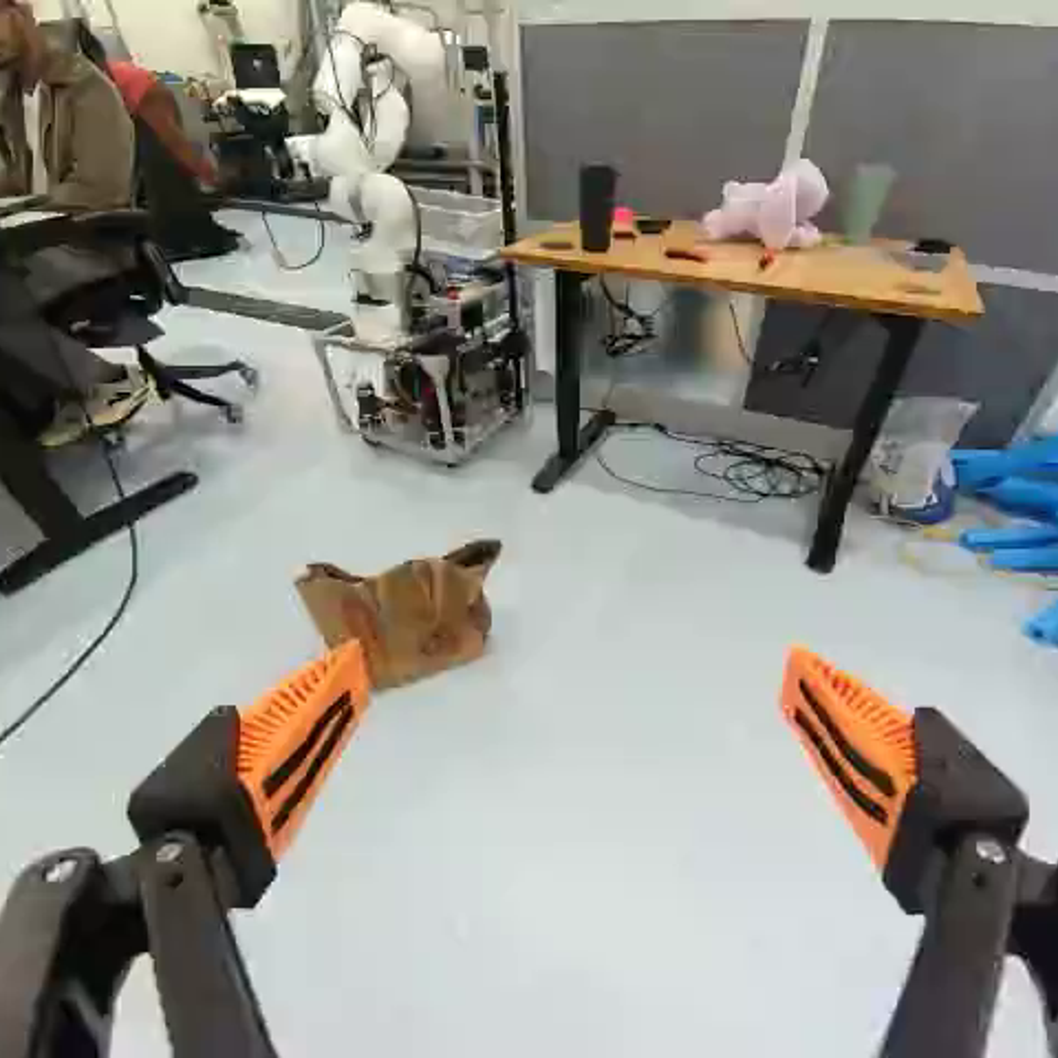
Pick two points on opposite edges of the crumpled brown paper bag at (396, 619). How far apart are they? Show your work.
Actual span ≈ 34.7 cm
Opposite edges: (318, 631), (488, 607)
Apparent span = √((488 − 318)² + (631 − 607)²) = 172 px
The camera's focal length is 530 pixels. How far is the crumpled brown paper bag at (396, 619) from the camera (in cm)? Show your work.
Distance = focal length × actual span ÷ apparent span = 530 × 34.7 ÷ 172 = 106.9 cm
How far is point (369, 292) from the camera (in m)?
1.540
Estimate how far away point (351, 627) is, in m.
1.047
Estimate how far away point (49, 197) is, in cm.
125.6
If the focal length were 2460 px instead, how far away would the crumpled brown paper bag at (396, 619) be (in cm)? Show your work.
Distance = focal length × actual span ÷ apparent span = 2460 × 34.7 ÷ 172 = 496.3 cm
